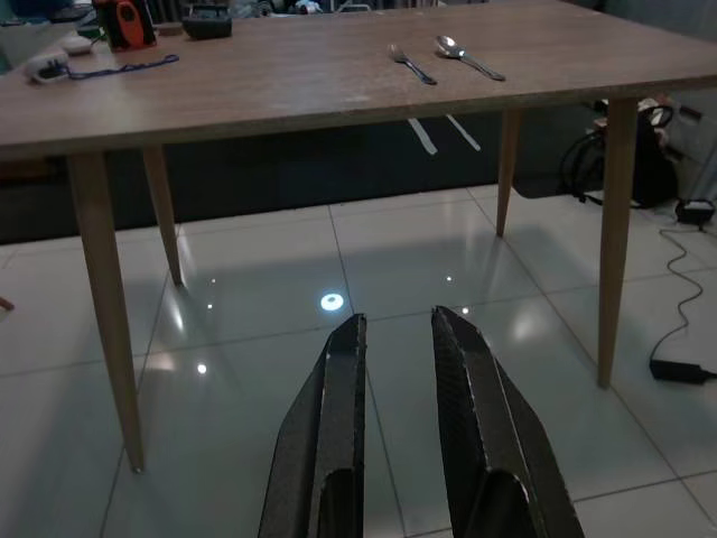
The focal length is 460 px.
distance camera the surface at (621, 448)

The depth is 82.9 centimeters.

How far into the scene is the surface at (342, 38), counting from the camera?

Its depth is about 84.1 centimeters.

Please determine how far apart the surface at (689, 230) and the surface at (85, 49) are.

Around 161.7 centimeters.

From where this photo was taken, how far away is the surface at (379, 104)?

54.8 centimeters or so.

As seen in the photo, which lies farther from the camera: the surface at (629, 396) or the surface at (194, 110)?

The surface at (629, 396).

